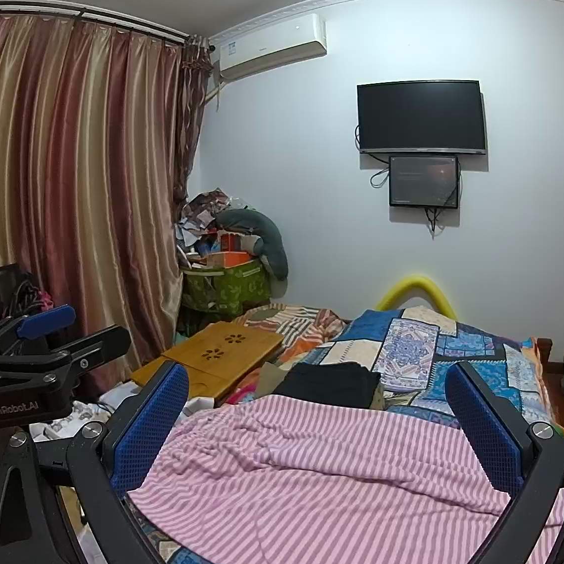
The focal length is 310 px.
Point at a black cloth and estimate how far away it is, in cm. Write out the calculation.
Pixel: (336, 385)
Opposite edges: (286, 376), (376, 387)
Apparent size = √((376 − 286)² + (387 − 376)²) = 91 px
Actual size ≈ 22.3 cm
Distance = focal length × actual size ÷ apparent size = 310 × 22.3 ÷ 91 = 76.0 cm
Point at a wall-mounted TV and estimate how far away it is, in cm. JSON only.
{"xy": [411, 115], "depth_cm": 145.6}
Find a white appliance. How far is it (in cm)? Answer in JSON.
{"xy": [297, 39], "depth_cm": 151.6}
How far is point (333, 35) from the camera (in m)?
1.546
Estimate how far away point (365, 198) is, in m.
1.766
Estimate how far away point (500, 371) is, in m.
0.698
